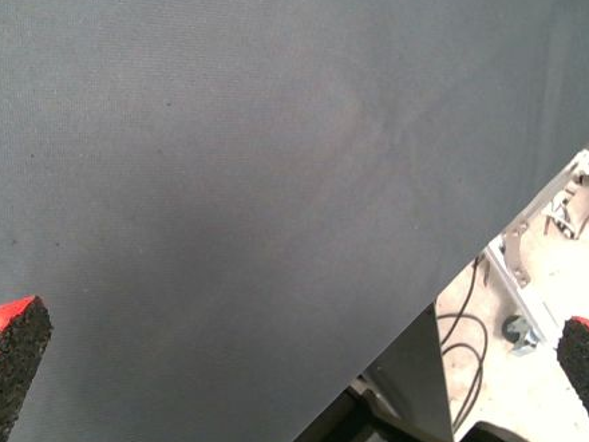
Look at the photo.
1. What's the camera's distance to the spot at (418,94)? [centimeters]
That's 21.7 cm.
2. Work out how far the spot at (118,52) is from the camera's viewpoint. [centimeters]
Estimated at 16.9 cm.
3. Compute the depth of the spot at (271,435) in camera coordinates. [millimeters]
It's 200 mm away.
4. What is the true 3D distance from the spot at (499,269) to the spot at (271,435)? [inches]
I'd say 41.8 in.
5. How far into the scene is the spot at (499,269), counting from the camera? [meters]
Roughly 1.160 m from the viewpoint.
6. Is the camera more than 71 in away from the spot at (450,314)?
no
